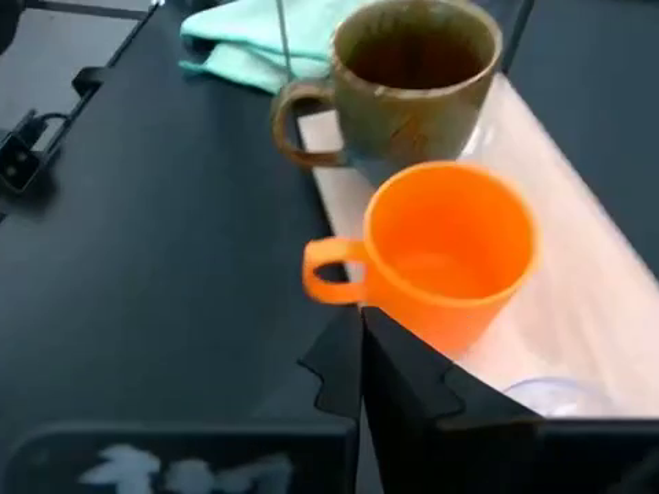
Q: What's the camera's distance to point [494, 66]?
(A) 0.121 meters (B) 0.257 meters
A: (B) 0.257 meters
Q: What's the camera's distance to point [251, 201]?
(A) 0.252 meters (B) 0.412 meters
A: (B) 0.412 meters
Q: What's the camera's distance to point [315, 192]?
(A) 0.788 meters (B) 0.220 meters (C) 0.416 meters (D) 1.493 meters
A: (C) 0.416 meters
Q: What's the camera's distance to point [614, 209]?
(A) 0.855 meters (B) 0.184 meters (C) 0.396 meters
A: (C) 0.396 meters
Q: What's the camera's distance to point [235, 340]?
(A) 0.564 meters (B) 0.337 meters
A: (B) 0.337 meters
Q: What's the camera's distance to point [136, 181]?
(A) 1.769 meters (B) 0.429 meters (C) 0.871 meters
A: (B) 0.429 meters
